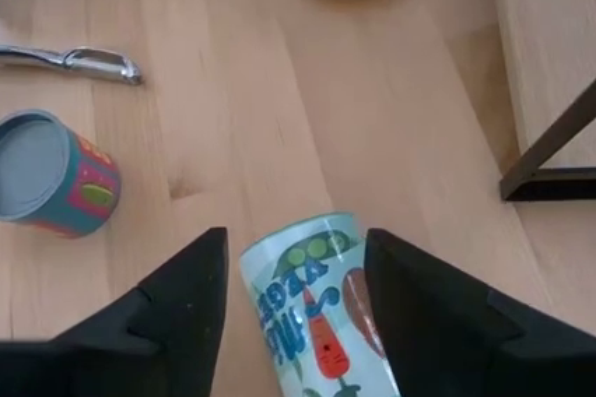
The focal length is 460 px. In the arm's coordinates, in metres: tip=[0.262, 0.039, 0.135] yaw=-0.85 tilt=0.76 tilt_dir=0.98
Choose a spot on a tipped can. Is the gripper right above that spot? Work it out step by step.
Tipped can: pixel (321, 319)
Where the gripper would land: (335, 293)
Offset right in the picture ≈ -0.006 m
Offset up in the picture ≈ -0.010 m
Picture right, in the arm's axes = (cos(yaw), sin(yaw)) = (cos(-0.85), sin(-0.85)) = (0.660, -0.751)
Picture up, in the arm's axes = (-sin(yaw), cos(yaw)) = (0.751, 0.660)
Move = offset right × picture right + offset up × picture up = -0.006 × (0.660, -0.751) + (-0.010) × (0.751, 0.660) = (-0.011, -0.002) m
Target = tip + move = (0.262, 0.039) + (-0.011, -0.002) = (0.251, 0.037) m
Distance to move = √((-0.011)² + (-0.002)²) = 0.011 m
Lined up (within 0.02 m)? 0.011 < 0.02, so yes
